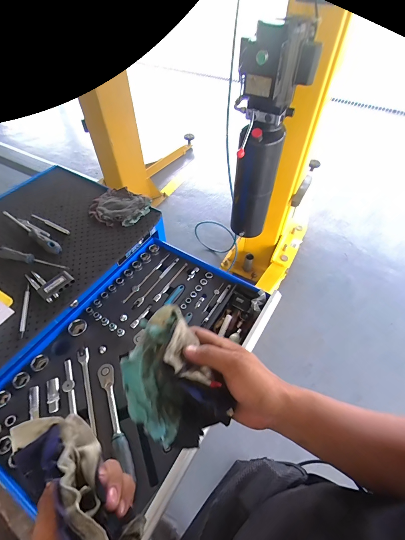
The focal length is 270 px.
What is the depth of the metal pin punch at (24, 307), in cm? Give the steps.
Edge pixels: (28, 283), (21, 338)
Actual size ≈ 12.0 cm
Size in the image = sqrt((28 - 21)^2 + (338 - 283)^2) = 55 px
Distance from the camera = focal length * actual size / size in the image = 270 * 12.0 / 55 = 58.9 cm
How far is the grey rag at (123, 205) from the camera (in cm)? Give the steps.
Edge pixels: (89, 207), (151, 207)
Actual size ≈ 18.0 cm
Size in the image = 151 - 89 = 62 px
Distance from the camera = focal length * actual size / size in the image = 270 * 18.0 / 62 = 78.4 cm
